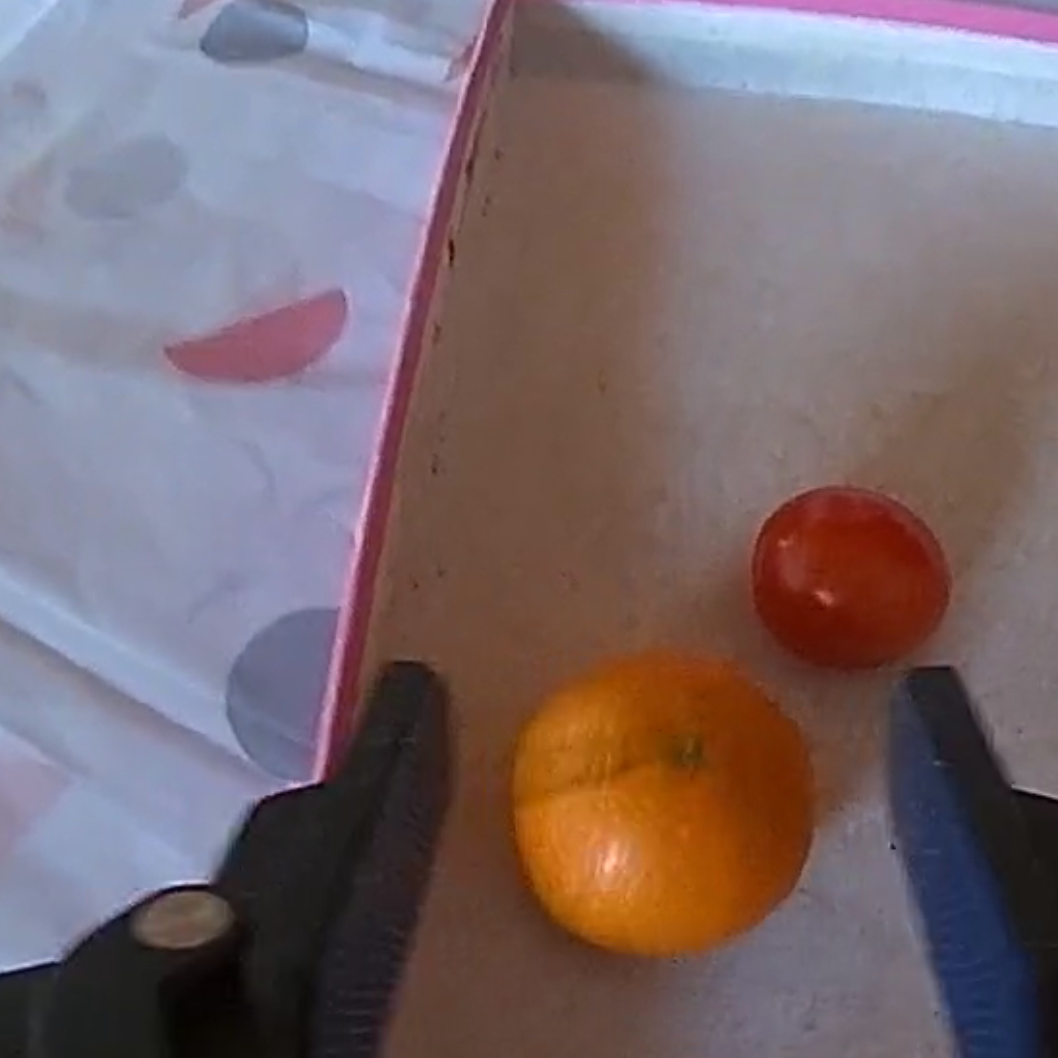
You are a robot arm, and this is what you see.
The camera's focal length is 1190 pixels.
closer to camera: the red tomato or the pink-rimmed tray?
red tomato
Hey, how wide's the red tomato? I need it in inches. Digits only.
1.2
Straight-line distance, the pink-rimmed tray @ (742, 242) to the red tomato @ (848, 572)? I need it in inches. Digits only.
3.9
